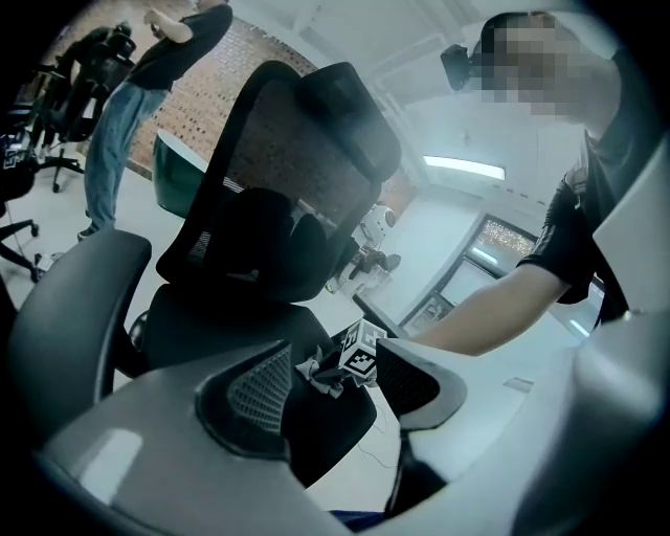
Depth check: is the seat @ (220,319) in front of the spot at (389,193) from the camera's point of view? Don't guess: give "can't see it" if it isn't shown.
Yes.
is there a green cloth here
No.
